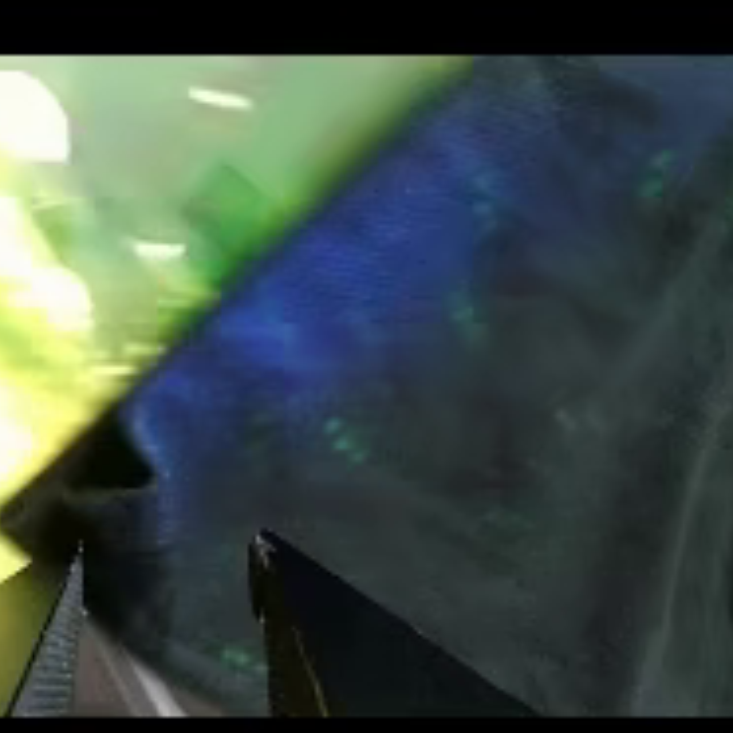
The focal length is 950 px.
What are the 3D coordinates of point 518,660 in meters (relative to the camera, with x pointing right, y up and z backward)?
(0.041, -0.079, -0.253)

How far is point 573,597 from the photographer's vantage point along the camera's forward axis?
25.2 centimetres

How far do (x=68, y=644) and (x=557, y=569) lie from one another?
0.140 metres

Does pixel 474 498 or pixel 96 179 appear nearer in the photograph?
pixel 96 179

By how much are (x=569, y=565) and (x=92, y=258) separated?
152 millimetres

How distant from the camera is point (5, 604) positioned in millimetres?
122

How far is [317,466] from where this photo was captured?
0.636 feet

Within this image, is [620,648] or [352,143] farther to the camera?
[620,648]

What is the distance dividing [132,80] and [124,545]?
3.39 inches

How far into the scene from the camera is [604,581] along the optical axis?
254 millimetres

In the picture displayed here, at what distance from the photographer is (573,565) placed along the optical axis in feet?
0.808

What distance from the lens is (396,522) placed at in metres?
0.212

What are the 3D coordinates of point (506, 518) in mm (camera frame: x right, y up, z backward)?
(34, -37, -230)

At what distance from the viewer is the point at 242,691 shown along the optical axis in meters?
0.213

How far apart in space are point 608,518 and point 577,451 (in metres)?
0.027

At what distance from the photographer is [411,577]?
0.727 ft

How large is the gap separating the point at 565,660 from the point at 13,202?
194mm

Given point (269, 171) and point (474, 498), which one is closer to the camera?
point (269, 171)

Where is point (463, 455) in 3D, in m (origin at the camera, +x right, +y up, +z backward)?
(0.022, -0.020, -0.215)

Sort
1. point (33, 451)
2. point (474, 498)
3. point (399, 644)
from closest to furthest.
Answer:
1. point (399, 644)
2. point (33, 451)
3. point (474, 498)

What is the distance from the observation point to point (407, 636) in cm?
12.0

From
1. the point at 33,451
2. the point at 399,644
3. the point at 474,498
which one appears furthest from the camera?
the point at 474,498
